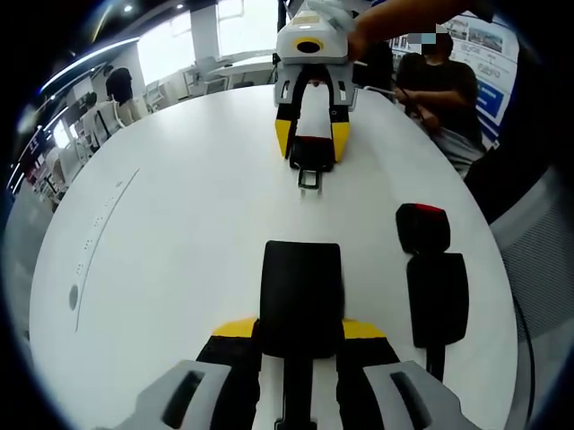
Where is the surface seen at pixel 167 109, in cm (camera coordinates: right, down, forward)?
(-45.9, -42.8, 46.5)

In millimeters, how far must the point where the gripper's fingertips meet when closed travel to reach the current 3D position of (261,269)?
51

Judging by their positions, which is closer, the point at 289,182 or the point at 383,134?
the point at 289,182

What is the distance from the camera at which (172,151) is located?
262mm

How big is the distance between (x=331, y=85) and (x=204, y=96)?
54.5 cm

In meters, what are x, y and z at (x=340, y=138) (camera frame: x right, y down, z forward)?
(0.051, -0.103, 0.194)

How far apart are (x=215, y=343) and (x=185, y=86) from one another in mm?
4940

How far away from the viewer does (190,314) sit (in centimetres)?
12.3

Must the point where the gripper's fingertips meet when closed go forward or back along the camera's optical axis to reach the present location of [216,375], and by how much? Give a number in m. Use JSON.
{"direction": "back", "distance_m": 0.068}

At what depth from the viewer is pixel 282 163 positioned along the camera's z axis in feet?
0.728

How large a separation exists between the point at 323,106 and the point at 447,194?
0.995ft

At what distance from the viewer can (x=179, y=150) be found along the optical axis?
0.861 feet

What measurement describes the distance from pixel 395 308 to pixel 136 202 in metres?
0.327

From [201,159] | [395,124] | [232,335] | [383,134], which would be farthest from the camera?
[395,124]

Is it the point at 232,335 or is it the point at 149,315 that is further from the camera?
the point at 149,315

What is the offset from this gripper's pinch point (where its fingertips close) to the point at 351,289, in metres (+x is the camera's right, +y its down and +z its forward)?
(0.039, -0.012, 0.021)

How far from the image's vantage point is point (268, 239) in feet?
0.532

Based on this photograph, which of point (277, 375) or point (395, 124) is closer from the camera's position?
point (277, 375)

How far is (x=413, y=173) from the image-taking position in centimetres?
21.7

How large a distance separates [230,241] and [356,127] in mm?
278

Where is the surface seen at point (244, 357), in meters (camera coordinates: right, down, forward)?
(-0.021, 0.053, 0.063)

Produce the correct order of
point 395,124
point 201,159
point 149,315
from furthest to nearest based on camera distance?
point 395,124
point 201,159
point 149,315

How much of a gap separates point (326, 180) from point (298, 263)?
119mm

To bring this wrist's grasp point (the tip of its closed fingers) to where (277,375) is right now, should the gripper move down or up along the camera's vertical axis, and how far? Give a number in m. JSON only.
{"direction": "down", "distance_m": 0.042}

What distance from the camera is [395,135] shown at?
0.913 feet

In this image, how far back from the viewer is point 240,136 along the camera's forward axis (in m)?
0.268

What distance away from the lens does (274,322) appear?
0.101 metres
